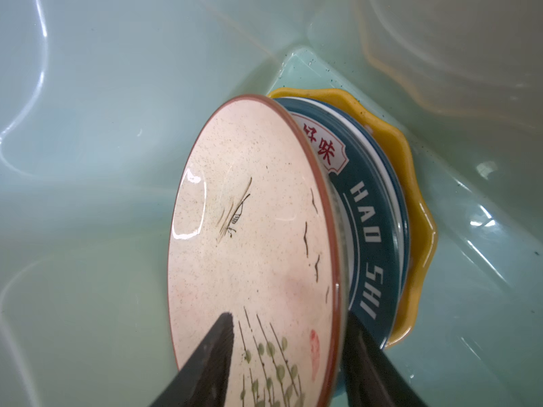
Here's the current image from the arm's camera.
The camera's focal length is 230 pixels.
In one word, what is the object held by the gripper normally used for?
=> Serving
How far apart, point to point, are the point at [365, 226] and the cream plate at [249, 229]?
=> about 7.0 centimetres
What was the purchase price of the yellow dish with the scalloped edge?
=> The photo cannot show that.
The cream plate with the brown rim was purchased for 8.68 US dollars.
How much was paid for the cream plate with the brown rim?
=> The cream plate was purchased for 8.68 US dollars.
Compute the depth of pixel [212, 262] in camera coordinates.
=> about 17.2 centimetres
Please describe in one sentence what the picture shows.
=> A dark gripper holds a cream plate with a brown rim and painted plant designs, in front of a blue-green dish with white lettering and a yellow scalloped dish inside a pale green container.
